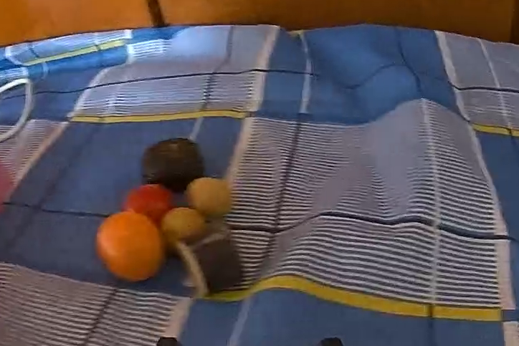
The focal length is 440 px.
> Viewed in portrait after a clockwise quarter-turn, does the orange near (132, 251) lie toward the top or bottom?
top
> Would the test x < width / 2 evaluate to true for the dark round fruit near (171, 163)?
yes
